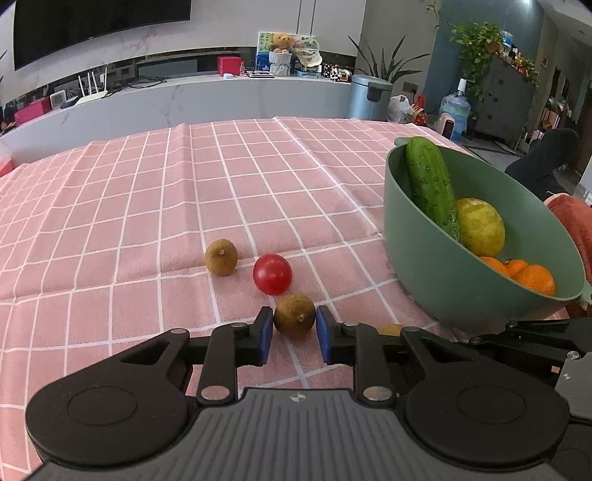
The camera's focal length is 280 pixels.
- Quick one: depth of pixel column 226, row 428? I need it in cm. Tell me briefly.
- 4.5 centimetres.
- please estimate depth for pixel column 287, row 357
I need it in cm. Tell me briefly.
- 15.6 centimetres from the camera.
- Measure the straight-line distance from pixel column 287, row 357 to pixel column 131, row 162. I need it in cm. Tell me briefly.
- Straight line: 32.4 centimetres.
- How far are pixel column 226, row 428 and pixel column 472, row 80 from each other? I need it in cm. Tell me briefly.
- Roughly 285.1 centimetres in a straight line.
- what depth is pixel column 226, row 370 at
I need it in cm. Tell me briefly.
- 7.1 centimetres, roughly.
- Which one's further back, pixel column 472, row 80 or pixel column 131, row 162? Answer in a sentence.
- Pixel column 472, row 80 is deeper.
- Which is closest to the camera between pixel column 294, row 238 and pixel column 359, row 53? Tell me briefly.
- Pixel column 294, row 238, it seems.
